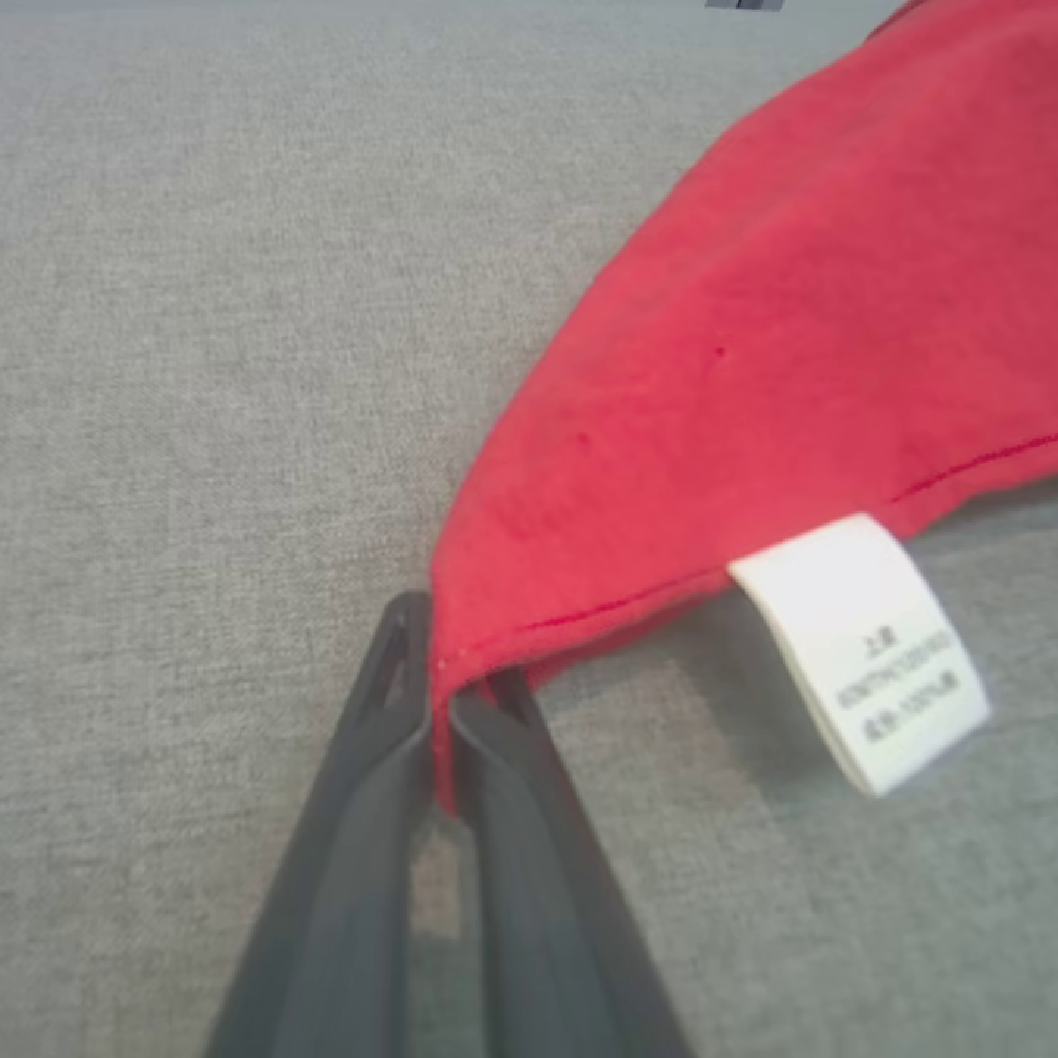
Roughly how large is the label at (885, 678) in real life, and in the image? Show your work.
Real size ≈ 3.2 cm
Opposite edges: (805, 534), (931, 760)
Size in the image = √((931 - 805)² + (760 - 534)²) = 259 px
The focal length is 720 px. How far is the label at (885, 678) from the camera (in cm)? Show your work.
Depth = focal length × real size / size in the image = 720 × 3.2 / 259 = 8.9 cm
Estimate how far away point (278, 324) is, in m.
0.143
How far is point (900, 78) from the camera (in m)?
0.123
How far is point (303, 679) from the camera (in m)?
0.106
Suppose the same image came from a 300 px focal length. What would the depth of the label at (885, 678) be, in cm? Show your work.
Depth = focal length × real size / size in the image = 300 × 3.2 / 259 = 3.7 cm
